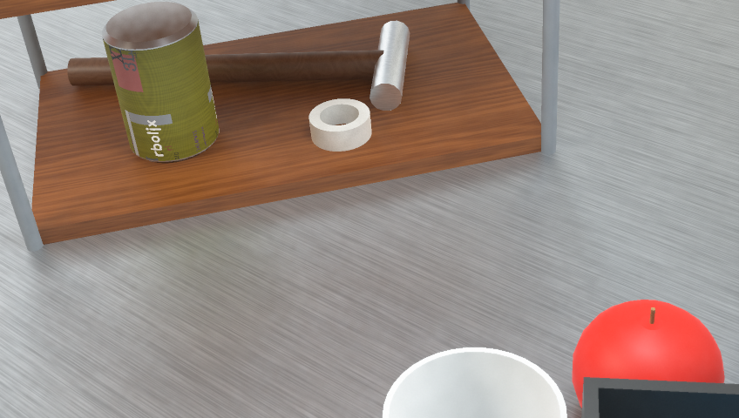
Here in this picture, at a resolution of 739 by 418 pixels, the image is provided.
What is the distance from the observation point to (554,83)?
0.84 metres

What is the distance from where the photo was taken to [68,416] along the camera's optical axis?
69.2cm

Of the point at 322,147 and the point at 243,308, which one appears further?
the point at 322,147

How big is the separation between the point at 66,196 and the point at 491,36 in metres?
0.42

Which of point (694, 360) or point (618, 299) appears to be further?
point (618, 299)

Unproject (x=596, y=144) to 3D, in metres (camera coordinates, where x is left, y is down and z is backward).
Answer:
(-0.182, -0.052, -0.884)

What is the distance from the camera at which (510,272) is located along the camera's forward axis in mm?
768

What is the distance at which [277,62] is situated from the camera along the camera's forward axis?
0.96 metres

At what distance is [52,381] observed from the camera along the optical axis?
0.72 meters

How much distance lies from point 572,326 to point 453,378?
0.17m

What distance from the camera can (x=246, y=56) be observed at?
965 millimetres

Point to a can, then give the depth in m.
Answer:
(161,81), 0.837 m

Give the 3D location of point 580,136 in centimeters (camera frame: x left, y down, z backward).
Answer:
(-17.2, -5.9, -89.5)

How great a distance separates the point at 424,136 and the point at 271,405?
29.1 centimetres

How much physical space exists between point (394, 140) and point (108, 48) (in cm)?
23.3

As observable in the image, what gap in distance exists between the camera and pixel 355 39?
1.03 metres

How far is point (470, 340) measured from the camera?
71.7 centimetres

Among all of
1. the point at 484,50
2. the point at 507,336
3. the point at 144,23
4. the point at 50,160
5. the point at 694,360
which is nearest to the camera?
the point at 694,360
